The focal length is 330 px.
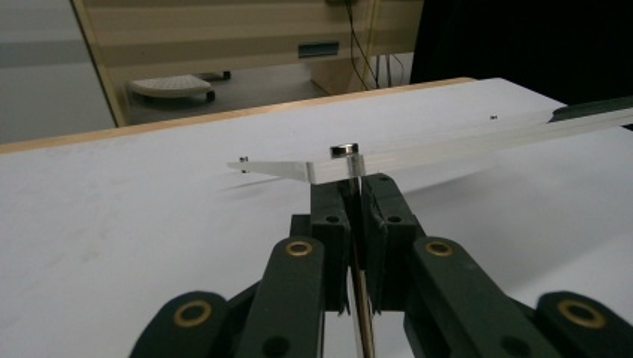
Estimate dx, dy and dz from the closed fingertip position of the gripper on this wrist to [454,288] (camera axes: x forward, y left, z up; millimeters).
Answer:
(-57, -15, -12)

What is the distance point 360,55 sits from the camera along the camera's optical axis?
5.209ft

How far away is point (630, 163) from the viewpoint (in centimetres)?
39.5

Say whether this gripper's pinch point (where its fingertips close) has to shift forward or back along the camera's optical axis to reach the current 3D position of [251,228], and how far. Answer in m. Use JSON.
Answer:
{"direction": "forward", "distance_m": 0.162}

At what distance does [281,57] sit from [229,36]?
0.241m

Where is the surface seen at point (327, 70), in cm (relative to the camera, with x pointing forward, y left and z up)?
(193.1, -6.5, 64.7)

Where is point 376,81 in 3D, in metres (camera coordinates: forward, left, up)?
(1.774, -0.330, 0.538)

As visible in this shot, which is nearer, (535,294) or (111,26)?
(535,294)

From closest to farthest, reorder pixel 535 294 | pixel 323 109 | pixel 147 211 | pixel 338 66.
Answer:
pixel 535 294 < pixel 147 211 < pixel 323 109 < pixel 338 66

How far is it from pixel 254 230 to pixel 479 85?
508 millimetres

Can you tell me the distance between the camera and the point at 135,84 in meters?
1.675

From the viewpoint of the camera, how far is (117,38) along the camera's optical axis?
112.5cm

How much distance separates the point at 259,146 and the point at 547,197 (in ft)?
1.023

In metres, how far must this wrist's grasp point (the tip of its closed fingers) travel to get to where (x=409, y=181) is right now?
0.244

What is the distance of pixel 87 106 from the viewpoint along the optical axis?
1.180 metres

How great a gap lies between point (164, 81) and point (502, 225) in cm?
181.7

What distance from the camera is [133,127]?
1.380 feet

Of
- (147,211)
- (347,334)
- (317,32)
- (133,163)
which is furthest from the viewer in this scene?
(317,32)

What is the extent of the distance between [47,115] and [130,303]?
49.85 inches

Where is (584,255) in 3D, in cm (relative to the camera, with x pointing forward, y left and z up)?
(27.0, -22.5, -6.4)

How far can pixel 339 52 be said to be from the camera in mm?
1533

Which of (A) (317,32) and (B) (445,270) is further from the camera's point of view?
(A) (317,32)

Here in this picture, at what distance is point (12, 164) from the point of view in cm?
32.4

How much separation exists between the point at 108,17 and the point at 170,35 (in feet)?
0.647

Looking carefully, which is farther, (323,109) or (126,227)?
(323,109)

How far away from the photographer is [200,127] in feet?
1.324

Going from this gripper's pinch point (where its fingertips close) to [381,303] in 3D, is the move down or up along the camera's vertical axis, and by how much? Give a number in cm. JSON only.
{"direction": "down", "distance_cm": 2.3}
